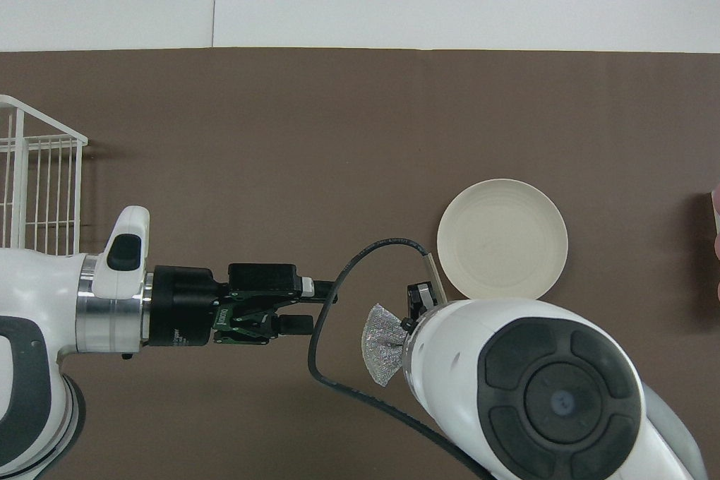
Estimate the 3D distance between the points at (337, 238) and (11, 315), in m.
0.528
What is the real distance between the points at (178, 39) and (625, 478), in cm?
101.3
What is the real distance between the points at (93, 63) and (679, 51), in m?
1.090
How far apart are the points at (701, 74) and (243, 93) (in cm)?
84.4
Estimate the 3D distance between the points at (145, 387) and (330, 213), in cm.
43.2
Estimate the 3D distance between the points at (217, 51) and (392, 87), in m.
0.330
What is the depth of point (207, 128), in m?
0.881
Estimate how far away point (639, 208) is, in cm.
87.1
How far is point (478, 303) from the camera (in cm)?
26.2
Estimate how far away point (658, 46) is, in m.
0.901
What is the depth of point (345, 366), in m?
0.840
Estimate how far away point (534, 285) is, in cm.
84.0
